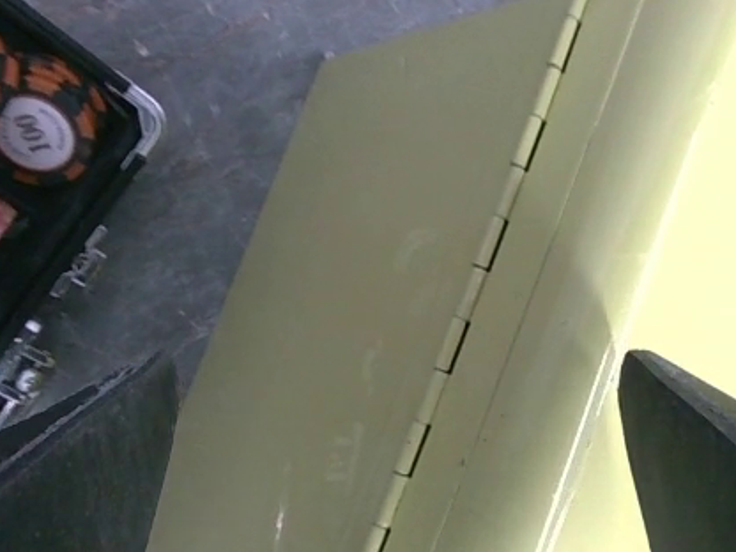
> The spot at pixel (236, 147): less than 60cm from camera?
Yes.
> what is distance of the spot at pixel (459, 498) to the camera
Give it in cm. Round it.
Around 16cm.
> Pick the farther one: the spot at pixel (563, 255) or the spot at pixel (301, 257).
The spot at pixel (301, 257).
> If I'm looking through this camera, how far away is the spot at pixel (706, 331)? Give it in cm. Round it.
Around 17cm.
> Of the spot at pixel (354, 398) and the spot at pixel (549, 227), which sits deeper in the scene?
The spot at pixel (354, 398).
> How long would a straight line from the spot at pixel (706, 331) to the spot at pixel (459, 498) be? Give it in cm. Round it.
Around 7cm.
